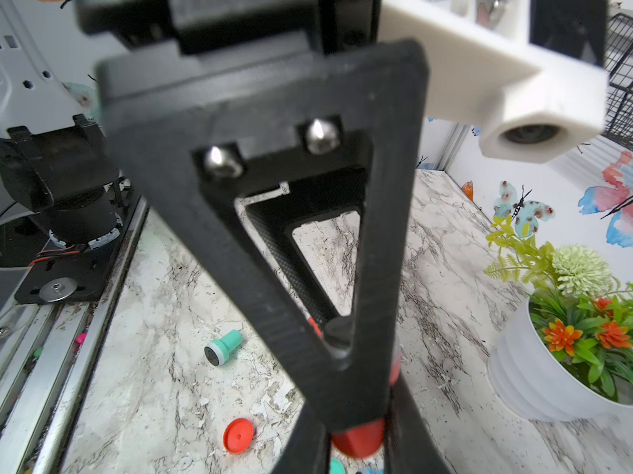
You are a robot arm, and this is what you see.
Planning a pinch grasp on the red cap at (239, 431): how wide is it (centimeters)?
2.8 cm.

I want to know how far the red cap at (239, 431) is from the camera. Give it in centimeters.
25.7 cm.

